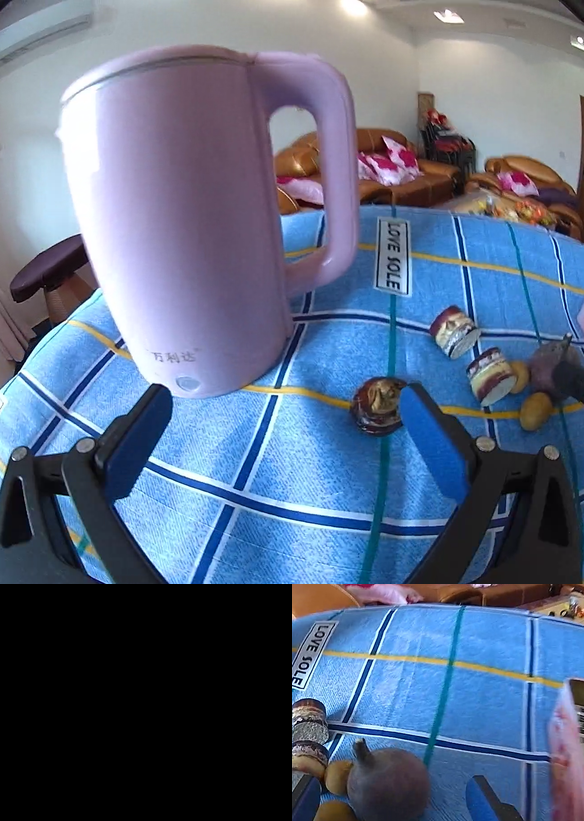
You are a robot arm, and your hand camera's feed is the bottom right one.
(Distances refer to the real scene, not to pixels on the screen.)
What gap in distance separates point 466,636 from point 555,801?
0.557 ft

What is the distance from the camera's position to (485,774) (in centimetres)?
17.1

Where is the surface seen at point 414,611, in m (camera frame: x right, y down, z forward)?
(-0.024, -0.101, 0.269)

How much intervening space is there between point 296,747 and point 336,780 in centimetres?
3.7

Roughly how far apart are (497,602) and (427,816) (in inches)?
84.70

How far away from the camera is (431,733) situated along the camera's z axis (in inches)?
7.71

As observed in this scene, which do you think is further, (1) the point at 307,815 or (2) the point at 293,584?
(2) the point at 293,584

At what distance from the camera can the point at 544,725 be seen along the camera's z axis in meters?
0.208

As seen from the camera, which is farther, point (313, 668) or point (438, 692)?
point (313, 668)

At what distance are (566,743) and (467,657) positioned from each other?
0.399 ft

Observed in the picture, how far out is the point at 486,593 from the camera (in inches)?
76.56

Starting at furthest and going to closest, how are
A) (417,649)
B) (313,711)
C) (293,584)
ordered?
(293,584) → (417,649) → (313,711)

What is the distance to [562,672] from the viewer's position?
8.83 inches

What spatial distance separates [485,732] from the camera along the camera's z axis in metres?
0.198

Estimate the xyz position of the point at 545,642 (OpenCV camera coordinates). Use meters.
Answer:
(0.111, -0.061, 0.236)

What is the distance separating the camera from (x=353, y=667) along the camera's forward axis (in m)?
0.237

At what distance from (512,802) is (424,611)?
20.9 cm

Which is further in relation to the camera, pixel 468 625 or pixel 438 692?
pixel 468 625

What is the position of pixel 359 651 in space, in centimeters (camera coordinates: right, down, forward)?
(-7.9, -5.3, 24.7)

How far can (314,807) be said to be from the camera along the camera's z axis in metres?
0.095

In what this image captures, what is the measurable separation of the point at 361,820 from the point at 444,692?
0.409 feet

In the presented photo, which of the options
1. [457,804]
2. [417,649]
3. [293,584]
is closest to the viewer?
[457,804]

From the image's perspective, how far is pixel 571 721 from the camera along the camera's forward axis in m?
0.149
